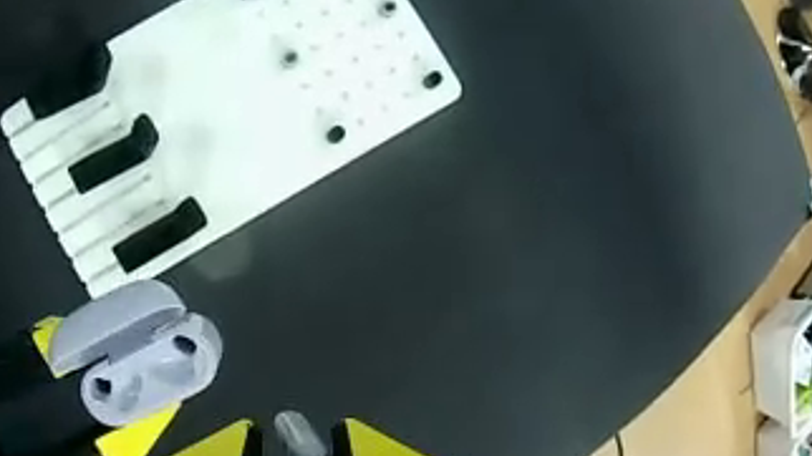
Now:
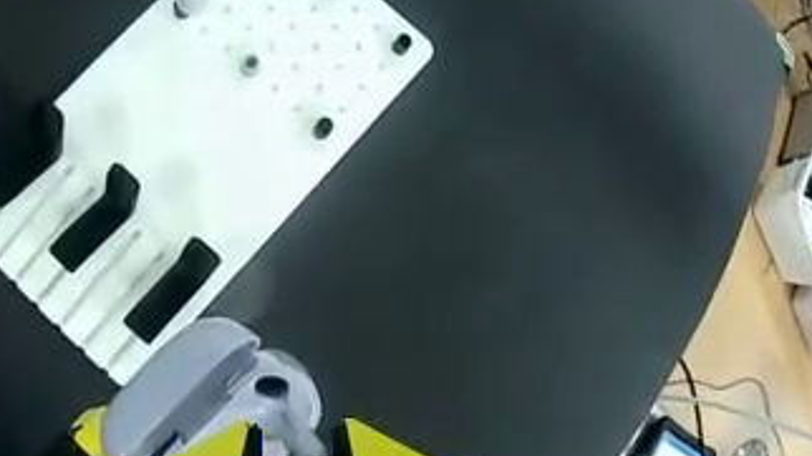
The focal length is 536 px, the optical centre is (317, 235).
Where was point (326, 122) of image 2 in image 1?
[340, 129]
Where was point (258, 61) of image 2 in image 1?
[297, 58]
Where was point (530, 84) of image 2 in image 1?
[543, 151]
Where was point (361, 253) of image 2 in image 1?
[335, 254]
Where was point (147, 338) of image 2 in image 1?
[127, 269]
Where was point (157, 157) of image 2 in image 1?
[184, 116]
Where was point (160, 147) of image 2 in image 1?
[188, 108]
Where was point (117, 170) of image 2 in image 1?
[143, 119]
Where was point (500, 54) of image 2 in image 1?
[524, 114]
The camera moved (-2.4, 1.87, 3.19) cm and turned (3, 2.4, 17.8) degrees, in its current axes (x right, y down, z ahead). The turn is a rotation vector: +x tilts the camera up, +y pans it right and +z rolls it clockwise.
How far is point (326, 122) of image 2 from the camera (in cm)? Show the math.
Same point in image 1: (340, 129)
Lens distortion: small
Without the rotation = (340, 129) rotated by (-3, -2.4, -17.8) degrees = (289, 159)
Disparity in x = 289 - 326 = -37 px
Pixels from centre = 289 - 317 = -28 px
Depth = (focal length * move right - pixels from centre * move ahead) / disparity = (536 * (-2.4) - (-28) * 3.19) / (-37) = (-1286.4 - (-89.32)) / (-37) = -1197.08 / (-37) = 32.4 cm
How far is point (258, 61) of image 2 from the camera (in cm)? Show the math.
Same point in image 1: (297, 58)
Lens distortion: small
Without the rotation = (297, 58) rotated by (-3, -2.4, -17.8) degrees = (227, 105)
Disparity in y = 105 - 61 = 44 px
Pixels from centre = 105 - 235 = -130 px
Depth = (focal length * move down - pixels from centre * move ahead) / disparity = (536 * 1.87 - (-130) * 3.19) / 44 = (1002.32 - (-414.7)) / 44 = 1417.02 / 44 = 32.2 cm
